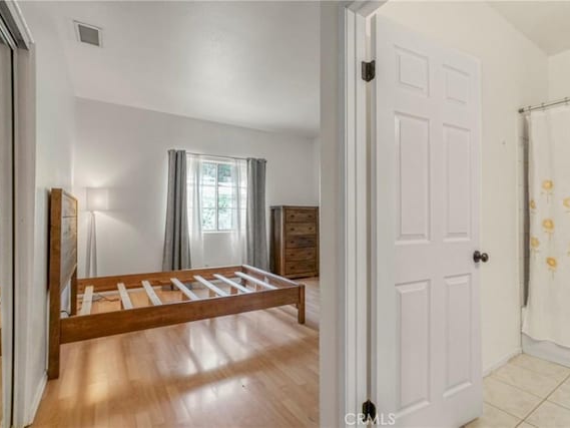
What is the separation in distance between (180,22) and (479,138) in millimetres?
2308

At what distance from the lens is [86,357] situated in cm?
232

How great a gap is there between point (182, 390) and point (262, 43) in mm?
2727

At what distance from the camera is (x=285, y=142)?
5.55 metres

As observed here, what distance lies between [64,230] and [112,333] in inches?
32.6

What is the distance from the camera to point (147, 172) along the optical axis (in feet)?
14.5

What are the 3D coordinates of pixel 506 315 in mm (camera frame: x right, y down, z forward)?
(1615, 737, 2062)

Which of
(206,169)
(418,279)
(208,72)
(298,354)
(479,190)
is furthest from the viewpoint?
(206,169)

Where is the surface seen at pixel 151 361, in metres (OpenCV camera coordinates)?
(-0.99, 1.10, 2.24)

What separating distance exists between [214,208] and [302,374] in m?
3.44

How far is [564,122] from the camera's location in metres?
2.02

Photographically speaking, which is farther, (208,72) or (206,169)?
(206,169)

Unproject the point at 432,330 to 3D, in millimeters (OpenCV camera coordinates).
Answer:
(700, 551, 1359)

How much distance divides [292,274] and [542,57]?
4.16 m

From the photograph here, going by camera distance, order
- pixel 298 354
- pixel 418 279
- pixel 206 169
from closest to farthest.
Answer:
pixel 418 279 → pixel 298 354 → pixel 206 169

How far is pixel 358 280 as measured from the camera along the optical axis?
47.3 inches

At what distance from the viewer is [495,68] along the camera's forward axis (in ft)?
6.49

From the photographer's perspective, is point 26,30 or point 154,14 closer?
point 26,30

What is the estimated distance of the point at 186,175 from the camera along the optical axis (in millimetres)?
4617

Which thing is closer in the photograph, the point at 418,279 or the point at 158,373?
the point at 418,279

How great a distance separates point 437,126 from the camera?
1.40 m

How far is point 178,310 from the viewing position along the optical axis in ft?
7.60

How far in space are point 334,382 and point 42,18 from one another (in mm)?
2718
